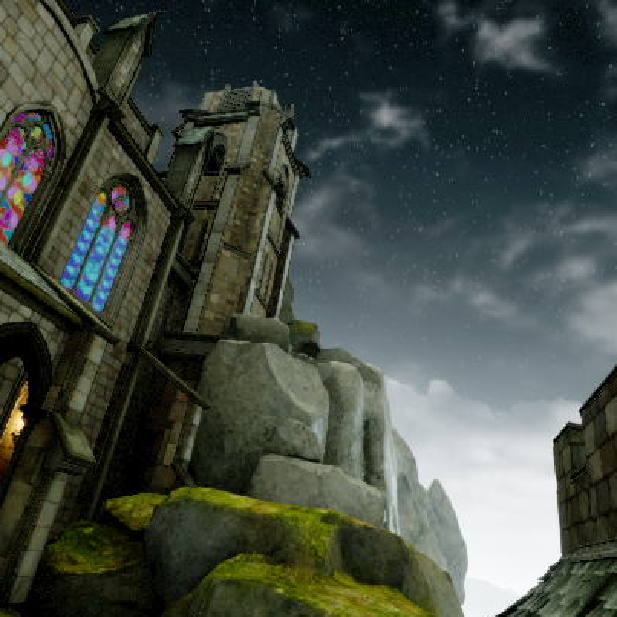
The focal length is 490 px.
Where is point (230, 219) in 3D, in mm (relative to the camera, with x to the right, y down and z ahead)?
(-3948, -4396, 23440)

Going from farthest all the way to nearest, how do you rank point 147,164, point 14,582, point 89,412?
point 147,164, point 89,412, point 14,582

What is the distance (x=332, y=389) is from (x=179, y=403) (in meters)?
8.18

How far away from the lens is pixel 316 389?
67.2 feet

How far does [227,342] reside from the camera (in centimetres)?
1928

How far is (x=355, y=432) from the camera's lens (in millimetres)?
22830

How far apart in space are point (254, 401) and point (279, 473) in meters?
2.88

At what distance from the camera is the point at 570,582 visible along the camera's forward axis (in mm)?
6795

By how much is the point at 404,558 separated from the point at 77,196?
43.5 feet

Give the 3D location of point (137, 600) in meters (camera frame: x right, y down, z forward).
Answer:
(-3.48, 5.79, 9.84)

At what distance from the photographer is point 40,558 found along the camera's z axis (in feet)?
31.1

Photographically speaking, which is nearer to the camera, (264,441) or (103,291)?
(264,441)

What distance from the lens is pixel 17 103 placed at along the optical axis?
39.4 ft

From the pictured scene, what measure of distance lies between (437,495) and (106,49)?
78654 millimetres

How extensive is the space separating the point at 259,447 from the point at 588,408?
11348 mm

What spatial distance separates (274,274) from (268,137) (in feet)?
25.4

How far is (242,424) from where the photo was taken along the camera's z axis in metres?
17.6

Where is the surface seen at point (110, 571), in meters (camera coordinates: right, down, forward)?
(-4.07, 5.32, 9.90)

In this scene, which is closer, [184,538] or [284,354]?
[184,538]

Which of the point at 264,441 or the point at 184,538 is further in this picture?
the point at 264,441

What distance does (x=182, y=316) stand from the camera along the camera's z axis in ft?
71.8

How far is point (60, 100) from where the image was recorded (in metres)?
13.5

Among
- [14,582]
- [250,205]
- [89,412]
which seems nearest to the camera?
[14,582]
